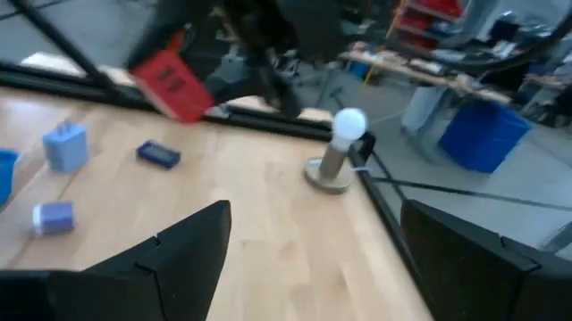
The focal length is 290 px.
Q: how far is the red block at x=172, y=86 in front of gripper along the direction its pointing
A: ~10.4 cm
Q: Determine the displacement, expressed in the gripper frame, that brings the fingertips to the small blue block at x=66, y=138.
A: 31.0 cm left, then 5.1 cm down, then 27.6 cm forward
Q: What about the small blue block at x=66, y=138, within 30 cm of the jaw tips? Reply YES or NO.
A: NO
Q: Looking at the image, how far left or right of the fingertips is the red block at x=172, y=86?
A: 8.9 cm left
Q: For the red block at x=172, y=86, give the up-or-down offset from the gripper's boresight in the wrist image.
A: 3.5 cm up
